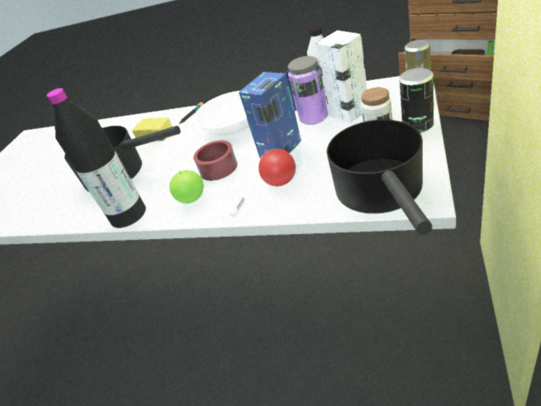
measured depth of the box near (x=343, y=74)	982 mm
depth reading for the pot near (x=377, y=155)	920 mm
the bowl near (x=222, y=115) depth estimate	1235 mm
